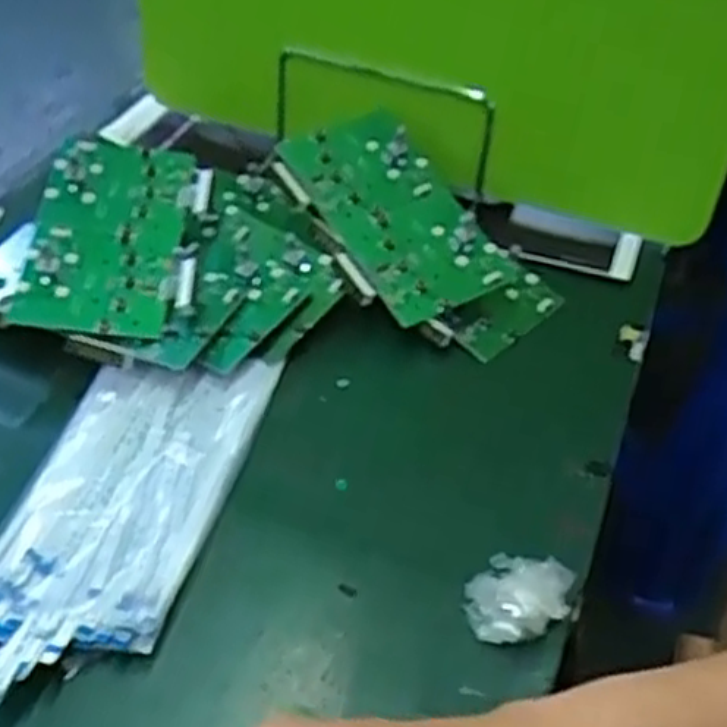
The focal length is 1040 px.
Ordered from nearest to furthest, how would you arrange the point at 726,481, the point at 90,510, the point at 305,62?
the point at 90,510
the point at 305,62
the point at 726,481

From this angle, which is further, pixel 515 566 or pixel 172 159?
pixel 172 159

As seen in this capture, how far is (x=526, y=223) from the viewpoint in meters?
0.70

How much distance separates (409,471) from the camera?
524 millimetres

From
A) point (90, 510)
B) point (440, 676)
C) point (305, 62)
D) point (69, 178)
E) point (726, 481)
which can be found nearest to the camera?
point (440, 676)

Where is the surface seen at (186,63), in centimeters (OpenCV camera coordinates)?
(-14.3, -24.3, 84.1)

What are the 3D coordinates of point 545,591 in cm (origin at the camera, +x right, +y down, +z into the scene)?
(7.8, 9.8, 44.6)

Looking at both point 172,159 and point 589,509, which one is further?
point 172,159

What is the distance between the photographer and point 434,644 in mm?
442

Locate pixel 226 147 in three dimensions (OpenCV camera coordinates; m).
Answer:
(-0.105, -0.166, 0.794)

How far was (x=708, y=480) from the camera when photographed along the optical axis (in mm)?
1288

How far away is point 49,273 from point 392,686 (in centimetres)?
29.8

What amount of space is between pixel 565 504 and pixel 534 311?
0.15m

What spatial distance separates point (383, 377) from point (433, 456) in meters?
0.06

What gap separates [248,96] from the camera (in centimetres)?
82.9

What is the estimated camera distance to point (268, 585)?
466 millimetres

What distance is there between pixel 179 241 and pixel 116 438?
153mm

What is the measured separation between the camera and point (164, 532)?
18.31 inches

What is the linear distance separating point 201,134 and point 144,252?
0.770ft

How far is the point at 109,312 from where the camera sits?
56.5 cm

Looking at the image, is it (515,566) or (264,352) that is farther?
(264,352)

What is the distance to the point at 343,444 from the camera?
53.4 centimetres

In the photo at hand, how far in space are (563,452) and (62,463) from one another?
0.25 m
